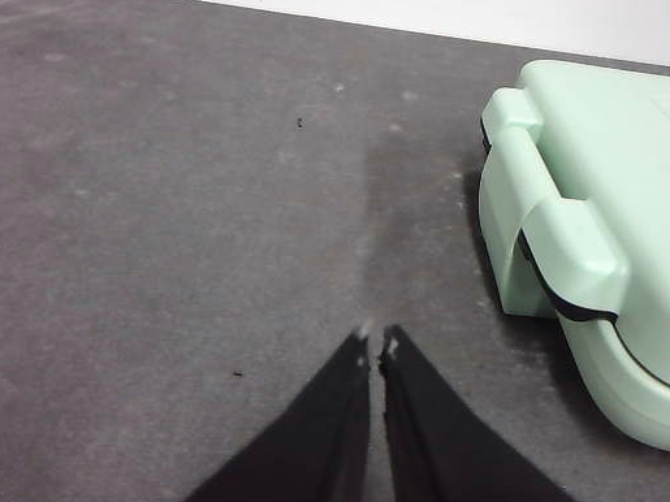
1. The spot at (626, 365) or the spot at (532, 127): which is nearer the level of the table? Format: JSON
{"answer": "spot at (626, 365)"}
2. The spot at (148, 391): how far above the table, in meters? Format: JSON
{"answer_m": 0.000}
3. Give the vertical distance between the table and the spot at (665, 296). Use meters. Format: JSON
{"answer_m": 0.082}
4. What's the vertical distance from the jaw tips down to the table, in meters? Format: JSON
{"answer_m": 0.116}
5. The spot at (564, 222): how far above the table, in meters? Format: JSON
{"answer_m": 0.078}
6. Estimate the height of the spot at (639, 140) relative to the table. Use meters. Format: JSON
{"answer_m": 0.088}
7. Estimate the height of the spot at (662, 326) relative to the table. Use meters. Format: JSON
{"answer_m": 0.075}
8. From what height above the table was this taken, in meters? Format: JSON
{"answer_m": 0.207}
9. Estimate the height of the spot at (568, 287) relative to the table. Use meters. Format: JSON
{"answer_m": 0.066}
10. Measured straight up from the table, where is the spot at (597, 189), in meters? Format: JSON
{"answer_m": 0.083}
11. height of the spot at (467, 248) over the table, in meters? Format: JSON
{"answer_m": 0.000}
